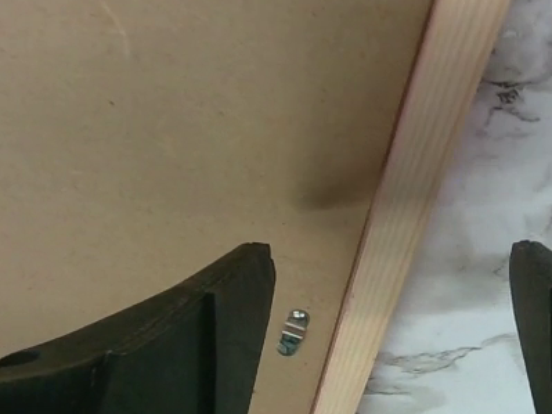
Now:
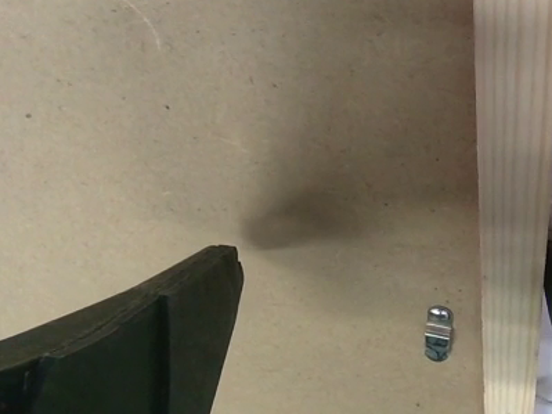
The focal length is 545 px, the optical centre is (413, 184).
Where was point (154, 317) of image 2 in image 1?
on the gripper
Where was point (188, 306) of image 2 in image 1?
on the gripper
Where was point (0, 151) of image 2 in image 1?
out of view
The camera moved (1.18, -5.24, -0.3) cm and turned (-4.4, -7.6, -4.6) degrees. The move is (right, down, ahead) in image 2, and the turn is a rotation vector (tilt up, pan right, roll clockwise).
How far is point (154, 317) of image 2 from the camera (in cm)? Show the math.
Same point in image 1: it moves with the camera, so can't triangulate
Depth by eye ~ 9.9 cm
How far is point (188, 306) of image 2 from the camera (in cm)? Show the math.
Same point in image 1: it moves with the camera, so can't triangulate
Depth by eye ~ 11.4 cm
